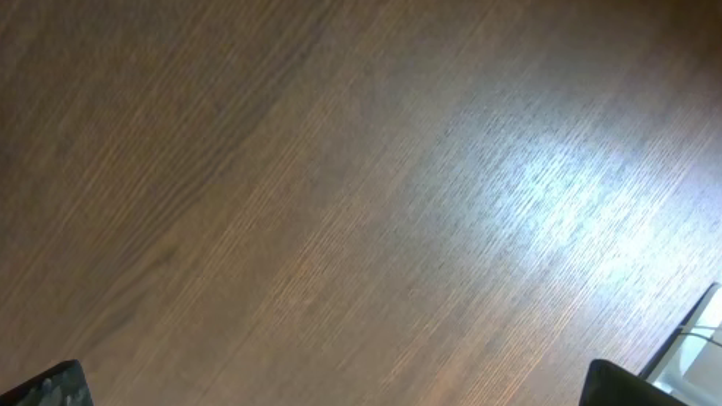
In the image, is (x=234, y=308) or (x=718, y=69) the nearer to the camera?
(x=234, y=308)

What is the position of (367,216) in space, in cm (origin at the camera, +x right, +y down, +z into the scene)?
(0.4, 1.0, 33.1)

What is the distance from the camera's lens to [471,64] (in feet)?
1.068

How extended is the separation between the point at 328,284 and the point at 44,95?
21.4 cm

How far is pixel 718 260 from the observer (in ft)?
1.329

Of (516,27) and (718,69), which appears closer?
(516,27)

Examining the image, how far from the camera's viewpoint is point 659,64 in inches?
14.03

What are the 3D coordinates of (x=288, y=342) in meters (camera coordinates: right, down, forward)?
(-0.052, 0.100, 0.337)

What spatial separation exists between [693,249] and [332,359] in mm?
307

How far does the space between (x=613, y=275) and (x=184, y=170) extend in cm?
33.5

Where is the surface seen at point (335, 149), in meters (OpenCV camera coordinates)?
(-0.017, -0.035, 0.317)

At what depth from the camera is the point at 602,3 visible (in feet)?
1.107

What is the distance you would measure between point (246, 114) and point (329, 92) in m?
0.055

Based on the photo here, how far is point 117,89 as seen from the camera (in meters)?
0.280

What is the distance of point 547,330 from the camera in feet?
1.257

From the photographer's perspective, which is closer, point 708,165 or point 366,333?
point 366,333

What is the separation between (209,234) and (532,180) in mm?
233

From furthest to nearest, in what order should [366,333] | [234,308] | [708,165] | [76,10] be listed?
[708,165] > [366,333] > [234,308] > [76,10]

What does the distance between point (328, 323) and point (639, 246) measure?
0.836ft

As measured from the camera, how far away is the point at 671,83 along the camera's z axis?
14.23 inches

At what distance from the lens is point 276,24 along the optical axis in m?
0.293

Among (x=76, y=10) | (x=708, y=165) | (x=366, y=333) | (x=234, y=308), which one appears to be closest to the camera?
(x=76, y=10)

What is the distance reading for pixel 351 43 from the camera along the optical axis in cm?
30.5
